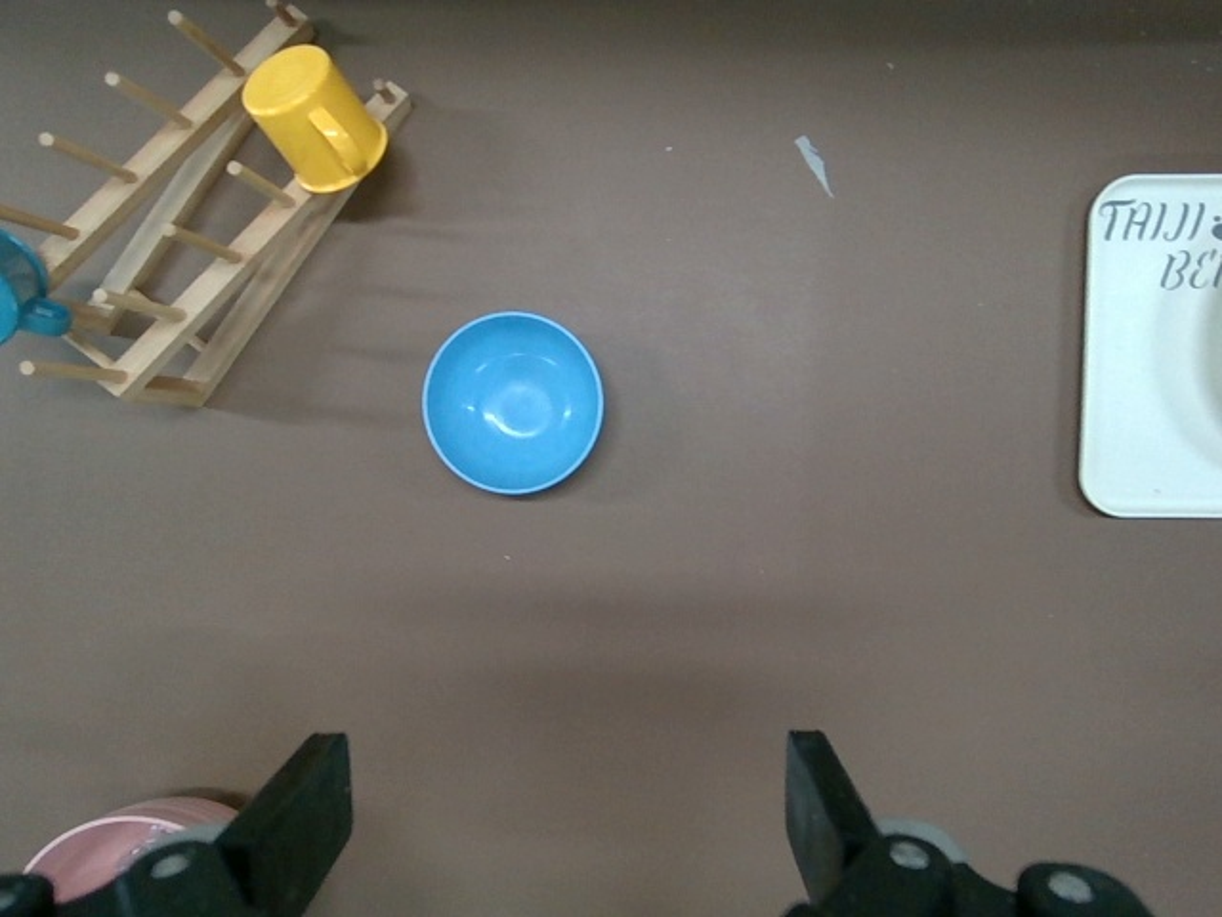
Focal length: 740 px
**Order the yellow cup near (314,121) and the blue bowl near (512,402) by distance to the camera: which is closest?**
The yellow cup.

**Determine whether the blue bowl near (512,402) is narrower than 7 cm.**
No.

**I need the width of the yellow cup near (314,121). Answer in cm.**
6.6 cm.

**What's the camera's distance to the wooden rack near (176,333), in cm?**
53.7 cm.

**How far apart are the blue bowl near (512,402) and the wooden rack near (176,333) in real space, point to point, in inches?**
9.8 in.

